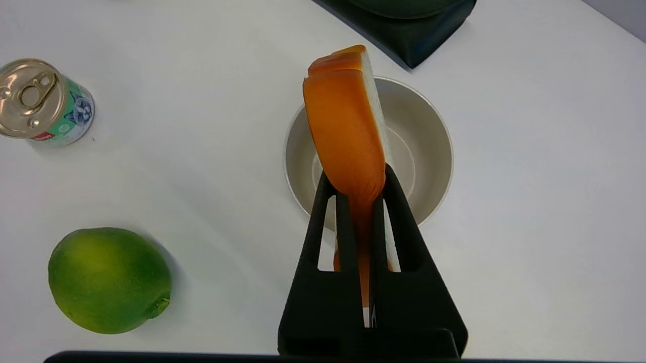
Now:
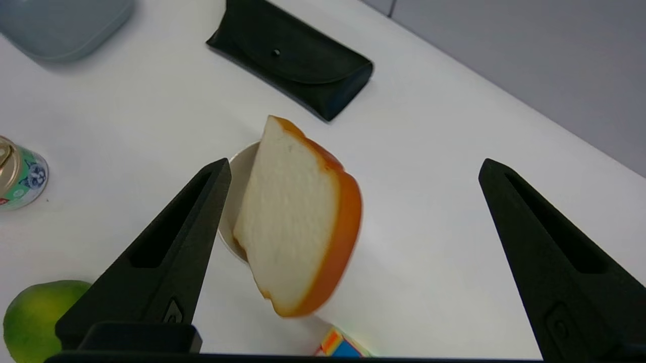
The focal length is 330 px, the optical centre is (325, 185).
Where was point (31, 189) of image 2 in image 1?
[77, 125]
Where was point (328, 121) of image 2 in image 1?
[411, 68]
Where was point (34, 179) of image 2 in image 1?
[80, 115]
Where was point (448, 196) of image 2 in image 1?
[549, 170]
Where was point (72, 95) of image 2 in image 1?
[120, 22]
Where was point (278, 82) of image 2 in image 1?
[355, 16]
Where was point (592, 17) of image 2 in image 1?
out of view
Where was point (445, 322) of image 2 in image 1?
[533, 318]
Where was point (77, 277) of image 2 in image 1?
[122, 224]
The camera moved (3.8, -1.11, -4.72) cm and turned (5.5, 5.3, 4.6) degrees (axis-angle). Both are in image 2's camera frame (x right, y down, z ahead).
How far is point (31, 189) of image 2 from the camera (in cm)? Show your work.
In image 1: (77, 125)
Lens distortion: small
With the camera's turn undone = (77, 125) rotated by (-5.5, -5.3, -4.6) degrees = (25, 176)
Parallax in y = 176 - 189 = -13 px
Pixels from centre = 176 - 185 = -9 px
Depth = (focal length * move down - pixels from centre * move ahead) / parallax = (330 * (-1.11) - (-9) * (-4.72)) / (-13) = (-366.3 - 42.48) / (-13) = -408.78 / (-13) = 31.4 cm
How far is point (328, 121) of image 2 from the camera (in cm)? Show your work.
In image 1: (411, 68)
Lens distortion: small
With the camera's turn undone = (411, 68) rotated by (-5.5, -5.3, -4.6) degrees = (369, 99)
Parallax in x = 369 - 328 = 41 px
Pixels from centre = 369 - 325 = 44 px
Depth = (focal length * move right - pixels from centre * move ahead) / parallax = (330 * 3.8 - 44 * (-4.72)) / 41 = (1254 - (-207.68)) / 41 = 1461.68 / 41 = 35.7 cm
